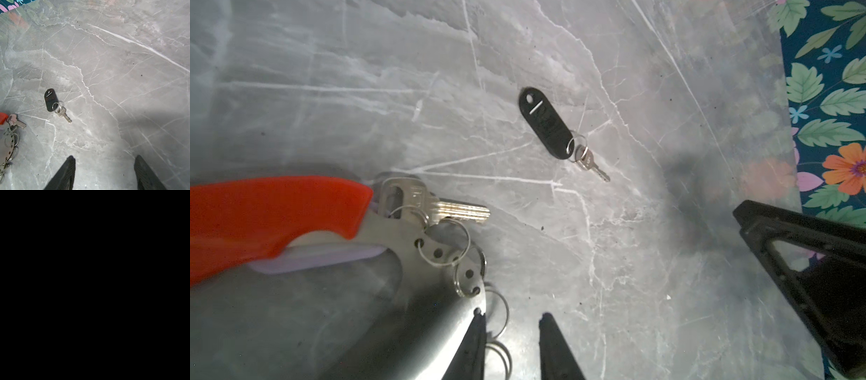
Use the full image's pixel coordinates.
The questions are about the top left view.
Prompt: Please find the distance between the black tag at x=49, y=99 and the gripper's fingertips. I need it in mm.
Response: 156

